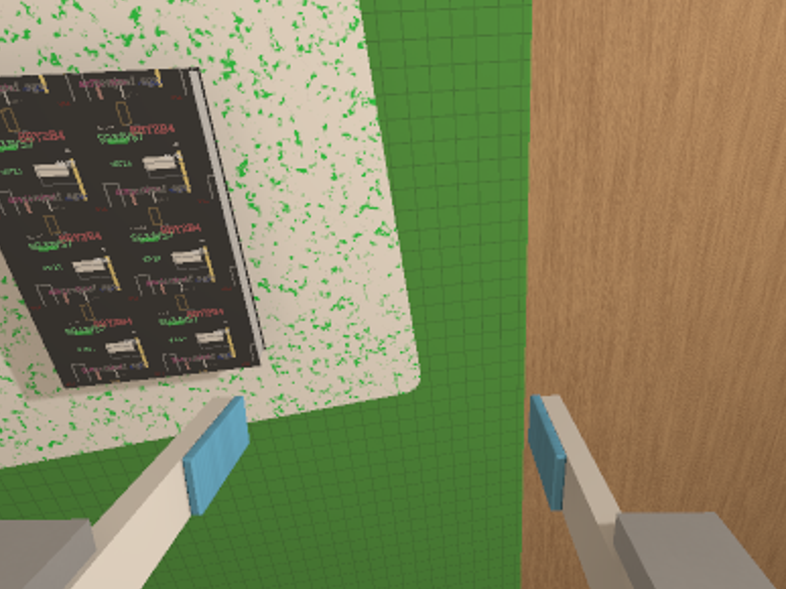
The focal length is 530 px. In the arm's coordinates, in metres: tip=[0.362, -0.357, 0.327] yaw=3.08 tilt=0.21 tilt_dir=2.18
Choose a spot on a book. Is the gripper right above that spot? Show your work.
Book: at (110, 218)
Going straight down, the gripper lands at: (366, 178)
Offset right in the picture ≈ -0.164 m
Offset up in the picture ≈ -0.016 m
Picture right, in the arm's axes = (cos(yaw), sin(yaw)) = (cos(3.08), sin(3.08)) = (-0.998, 0.062)
Picture up, in the arm's axes = (-sin(yaw), cos(yaw)) = (-0.062, -0.998)
Move = offset right × picture right + offset up × picture up = -0.164 × (-0.998, 0.062) + (-0.016) × (-0.062, -0.998) = (0.165, 0.006) m
Target = tip + move = (0.362, -0.357) + (0.165, 0.006) = (0.527, -0.351) m
Length of the move = √(0.165² + 0.006²) = 0.165 m
Lined up (within 0.02 m)? 0.165 ≥ 0.02, so no
